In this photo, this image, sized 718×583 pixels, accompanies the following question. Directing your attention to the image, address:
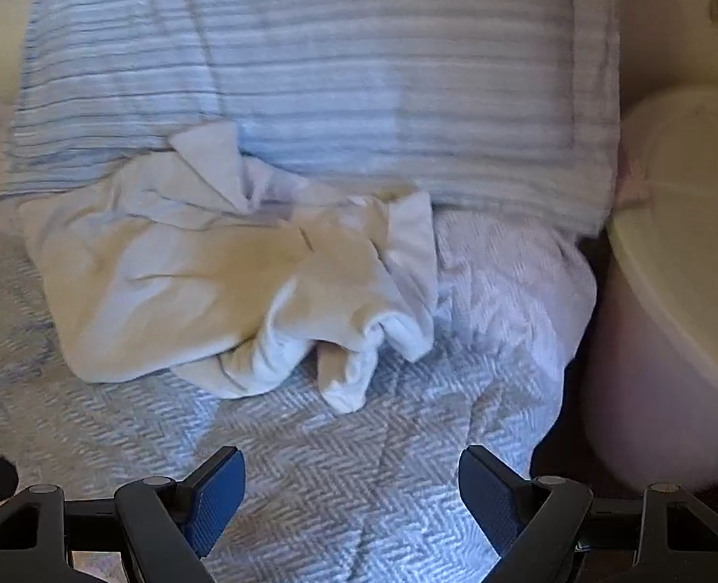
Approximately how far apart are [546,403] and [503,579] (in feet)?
1.20

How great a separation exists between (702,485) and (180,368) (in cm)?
69.9

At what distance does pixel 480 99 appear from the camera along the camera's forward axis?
419mm

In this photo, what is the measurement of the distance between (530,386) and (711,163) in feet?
1.16

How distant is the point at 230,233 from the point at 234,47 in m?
0.18

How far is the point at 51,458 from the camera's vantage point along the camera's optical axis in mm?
402

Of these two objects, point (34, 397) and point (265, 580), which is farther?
point (34, 397)

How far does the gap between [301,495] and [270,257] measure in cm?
21.0

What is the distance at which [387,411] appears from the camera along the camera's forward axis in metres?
0.37

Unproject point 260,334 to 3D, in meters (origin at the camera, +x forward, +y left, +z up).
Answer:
(0.352, 0.067, -0.029)

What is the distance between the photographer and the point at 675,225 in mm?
443

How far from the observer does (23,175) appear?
53.7 cm

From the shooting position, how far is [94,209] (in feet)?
1.69

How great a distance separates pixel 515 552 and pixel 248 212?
419 mm

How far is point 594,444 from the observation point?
74.2 cm

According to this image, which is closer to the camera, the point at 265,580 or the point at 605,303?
the point at 265,580

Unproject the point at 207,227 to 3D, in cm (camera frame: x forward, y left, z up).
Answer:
(49.1, 14.7, 6.4)

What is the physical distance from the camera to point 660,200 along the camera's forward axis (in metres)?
0.46

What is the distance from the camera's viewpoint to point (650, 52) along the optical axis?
55.2 centimetres

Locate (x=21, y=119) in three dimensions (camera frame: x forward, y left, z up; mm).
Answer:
(523, 413, 224)

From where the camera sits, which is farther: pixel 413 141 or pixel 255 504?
pixel 413 141
